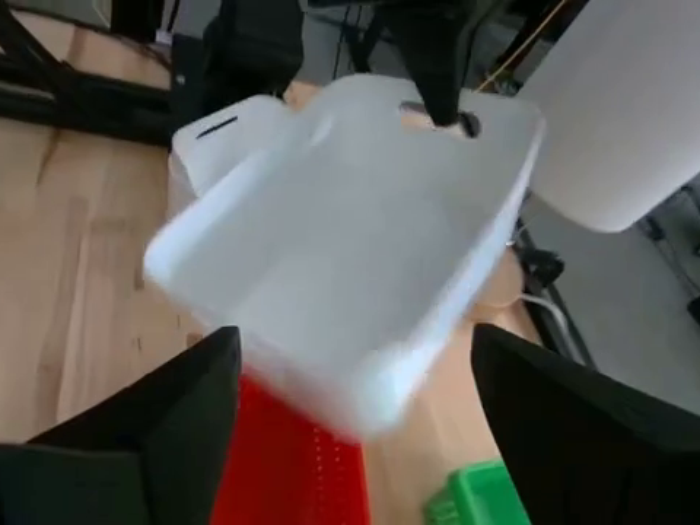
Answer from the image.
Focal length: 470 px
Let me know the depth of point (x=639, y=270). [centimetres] 269.1 centimetres.
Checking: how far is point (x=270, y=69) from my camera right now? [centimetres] 41.9 centimetres.
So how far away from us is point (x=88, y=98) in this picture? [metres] 0.446 metres.
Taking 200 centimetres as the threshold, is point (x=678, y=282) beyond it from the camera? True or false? True.
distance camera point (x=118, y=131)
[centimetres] 46.6 centimetres.
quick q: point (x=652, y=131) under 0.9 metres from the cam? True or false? True.
